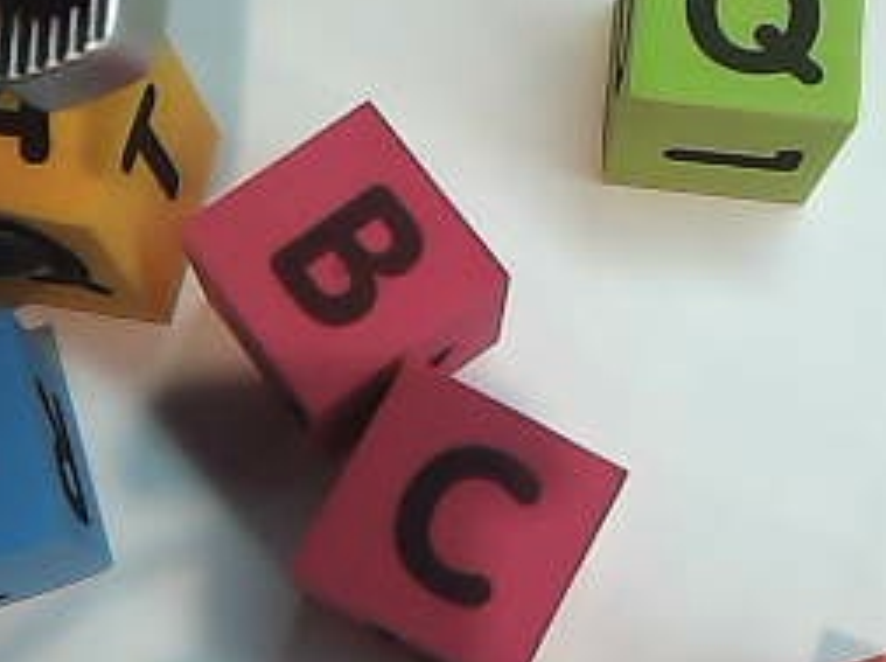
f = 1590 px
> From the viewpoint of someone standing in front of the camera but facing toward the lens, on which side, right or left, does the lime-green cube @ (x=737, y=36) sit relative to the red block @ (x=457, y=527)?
Left.
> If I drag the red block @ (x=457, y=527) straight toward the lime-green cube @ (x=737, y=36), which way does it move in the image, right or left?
Right.
